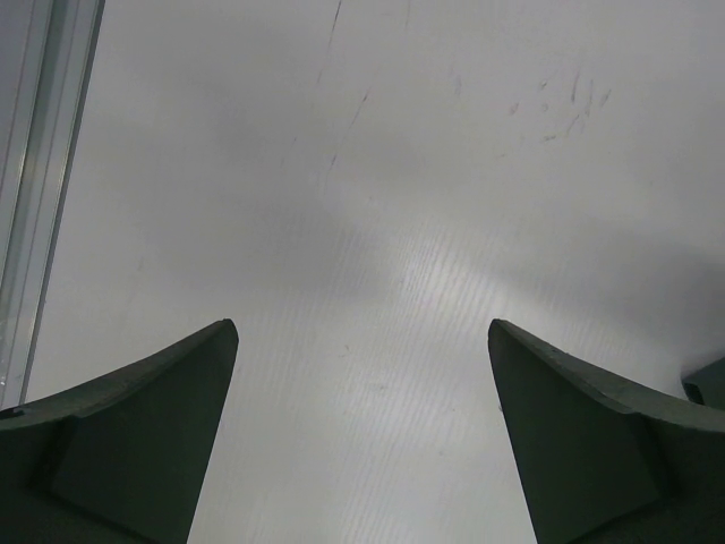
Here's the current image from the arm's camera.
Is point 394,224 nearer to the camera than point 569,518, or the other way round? point 569,518
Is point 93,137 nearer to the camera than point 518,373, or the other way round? point 518,373
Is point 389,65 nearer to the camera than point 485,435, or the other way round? point 389,65
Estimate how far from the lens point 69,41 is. ~25.0 cm
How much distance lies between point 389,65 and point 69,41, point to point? ~18.2 cm
